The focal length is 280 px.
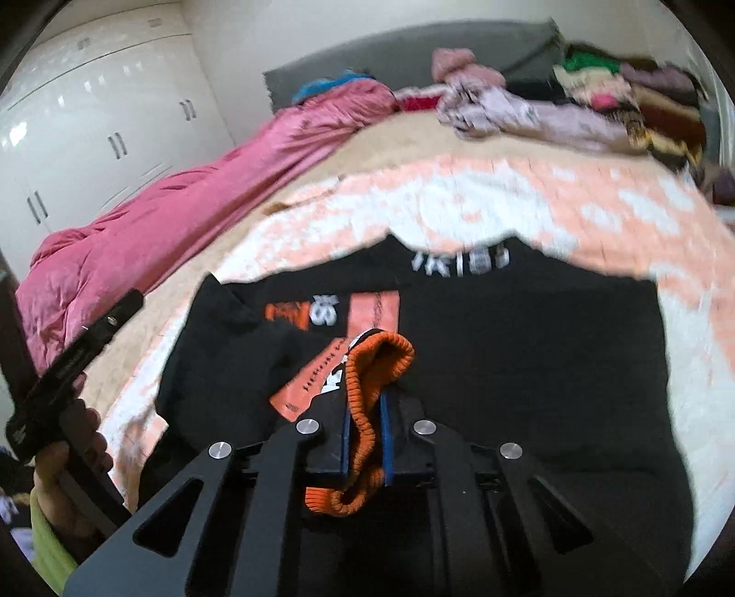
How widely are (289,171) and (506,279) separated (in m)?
0.714

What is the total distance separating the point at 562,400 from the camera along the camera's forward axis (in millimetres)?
139

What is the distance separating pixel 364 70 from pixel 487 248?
189.6 cm

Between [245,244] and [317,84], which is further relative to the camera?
[317,84]

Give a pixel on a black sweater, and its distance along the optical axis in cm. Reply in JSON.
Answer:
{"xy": [528, 358], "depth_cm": 16.7}

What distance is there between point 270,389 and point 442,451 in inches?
6.16

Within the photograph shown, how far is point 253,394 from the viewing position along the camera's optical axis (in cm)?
19.1

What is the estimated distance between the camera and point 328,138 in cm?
88.4

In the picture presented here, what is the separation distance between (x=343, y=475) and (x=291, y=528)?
0.023 meters

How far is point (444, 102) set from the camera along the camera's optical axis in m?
0.805

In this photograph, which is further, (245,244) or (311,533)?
(245,244)

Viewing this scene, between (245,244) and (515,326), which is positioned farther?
(245,244)

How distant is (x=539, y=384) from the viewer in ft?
0.500

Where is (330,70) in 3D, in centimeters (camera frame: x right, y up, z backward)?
(-24.4, 163.4, -147.9)

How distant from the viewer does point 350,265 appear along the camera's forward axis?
0.917 ft

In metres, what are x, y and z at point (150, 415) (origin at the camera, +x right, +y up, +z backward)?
(-0.237, -0.126, -0.225)

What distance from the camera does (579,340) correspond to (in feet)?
0.523

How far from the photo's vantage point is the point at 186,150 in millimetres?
1839
